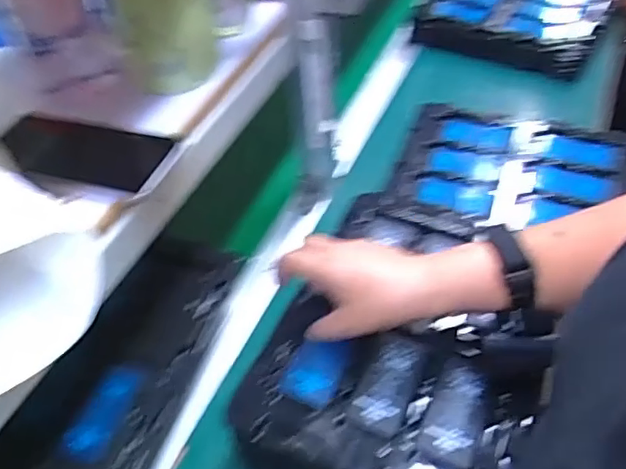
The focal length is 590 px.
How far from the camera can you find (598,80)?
2.880ft

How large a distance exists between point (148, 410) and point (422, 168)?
425 mm

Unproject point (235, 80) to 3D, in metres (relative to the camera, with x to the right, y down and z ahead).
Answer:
(-0.073, -0.144, 0.554)

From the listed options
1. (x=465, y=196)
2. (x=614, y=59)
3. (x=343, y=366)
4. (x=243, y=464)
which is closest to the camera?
(x=343, y=366)

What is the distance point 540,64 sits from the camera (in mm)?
912

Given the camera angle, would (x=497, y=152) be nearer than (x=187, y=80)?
No

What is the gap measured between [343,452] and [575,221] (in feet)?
0.796

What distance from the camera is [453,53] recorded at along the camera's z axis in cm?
95.5

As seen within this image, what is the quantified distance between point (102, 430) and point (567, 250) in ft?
1.309

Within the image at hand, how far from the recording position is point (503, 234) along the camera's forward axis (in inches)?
17.45

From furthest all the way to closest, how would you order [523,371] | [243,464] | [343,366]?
[243,464], [343,366], [523,371]

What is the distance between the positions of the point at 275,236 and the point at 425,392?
1.089 ft

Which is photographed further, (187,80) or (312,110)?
(312,110)

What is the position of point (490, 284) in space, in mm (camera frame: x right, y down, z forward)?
(128, 36, 423)

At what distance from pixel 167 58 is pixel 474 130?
0.429 meters

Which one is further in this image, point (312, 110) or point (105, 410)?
point (312, 110)

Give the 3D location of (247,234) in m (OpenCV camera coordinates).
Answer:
(-0.083, 0.000, 0.738)

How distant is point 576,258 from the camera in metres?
0.417

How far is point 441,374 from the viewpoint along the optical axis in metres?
0.477

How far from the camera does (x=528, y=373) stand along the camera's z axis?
430mm

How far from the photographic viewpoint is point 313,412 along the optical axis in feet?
1.510

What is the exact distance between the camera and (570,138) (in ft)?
2.418

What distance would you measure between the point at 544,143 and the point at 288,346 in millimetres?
440
